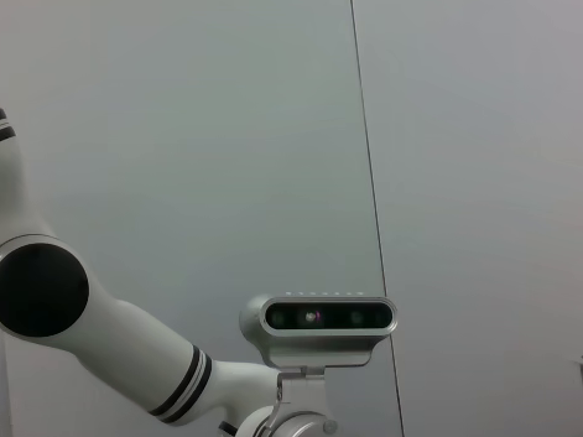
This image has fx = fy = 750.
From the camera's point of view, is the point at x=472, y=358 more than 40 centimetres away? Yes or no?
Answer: Yes
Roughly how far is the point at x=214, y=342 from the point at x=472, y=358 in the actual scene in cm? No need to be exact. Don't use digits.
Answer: Twenty-seven centimetres
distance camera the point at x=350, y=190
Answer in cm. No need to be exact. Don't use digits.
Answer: Eighty centimetres
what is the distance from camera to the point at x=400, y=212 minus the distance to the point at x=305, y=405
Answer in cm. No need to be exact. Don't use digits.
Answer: Thirty-one centimetres
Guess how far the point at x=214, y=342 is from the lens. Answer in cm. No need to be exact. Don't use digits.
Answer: Seventy-eight centimetres
